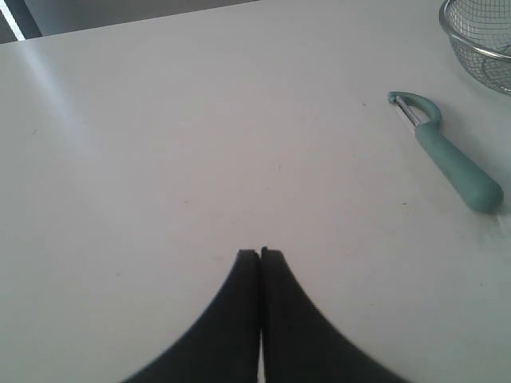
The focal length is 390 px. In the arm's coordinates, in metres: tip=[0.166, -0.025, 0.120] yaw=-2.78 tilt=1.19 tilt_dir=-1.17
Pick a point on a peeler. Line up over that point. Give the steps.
Peeler: pixel (450, 155)
Where the gripper would land: below the picture
Error right in the picture ≈ 0.140 m
Error up in the picture ≈ 0.170 m
Picture right, in the arm's axes = (cos(yaw), sin(yaw)) = (cos(-2.78), sin(-2.78)) = (-0.935, -0.354)
Picture up, in the arm's axes = (-sin(yaw), cos(yaw)) = (0.354, -0.935)
Move = error right × picture right + error up × picture up = 0.140 × (-0.935, -0.354) + 0.170 × (0.354, -0.935) = (-0.071, -0.209) m
Target = tip + move = (0.166, -0.025) + (-0.071, -0.209) = (0.095, -0.234) m
Distance to move = √((-0.071)² + (-0.209)²) = 0.221 m
Lined up before the move (within 0.02 m)? 0.221 ≥ 0.02, so no
